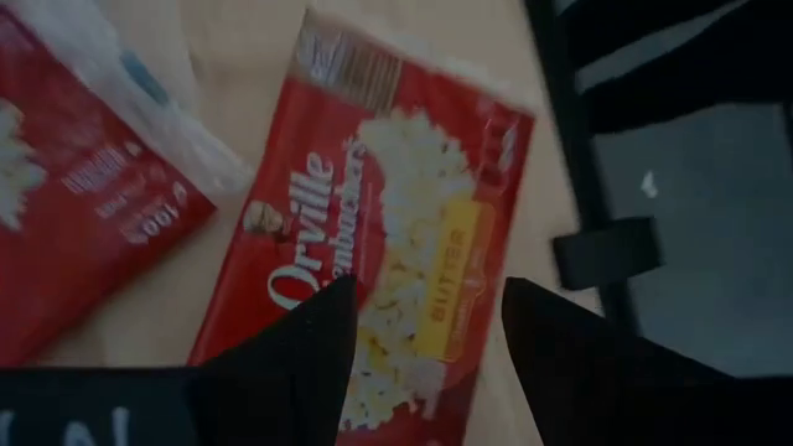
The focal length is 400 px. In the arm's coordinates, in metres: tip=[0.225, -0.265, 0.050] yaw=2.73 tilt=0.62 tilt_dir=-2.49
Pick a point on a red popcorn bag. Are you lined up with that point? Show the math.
Red popcorn bag: at (384, 193)
Going straight down, the gripper lands at: (394, 298)
Error right in the image: about -0.004 m
Error up in the image: about 0.037 m
Image right, in the arm's axes = (cos(yaw), sin(yaw)) = (cos(2.73), sin(2.73)) = (-0.916, 0.400)
Image up, in the arm's axes = (-sin(yaw), cos(yaw)) = (-0.400, -0.916)
Move = error right * image right + error up * image up = -0.004 * (-0.916, 0.400) + 0.037 * (-0.400, -0.916) = (-0.011, -0.035) m
Target = tip + move = (0.225, -0.265) + (-0.011, -0.035) = (0.214, -0.300) m
Distance to move = sqrt((-0.011)^2 + (-0.035)^2) = 0.037 m
Lined up (within 0.02 m)? 0.037 >= 0.02, so no
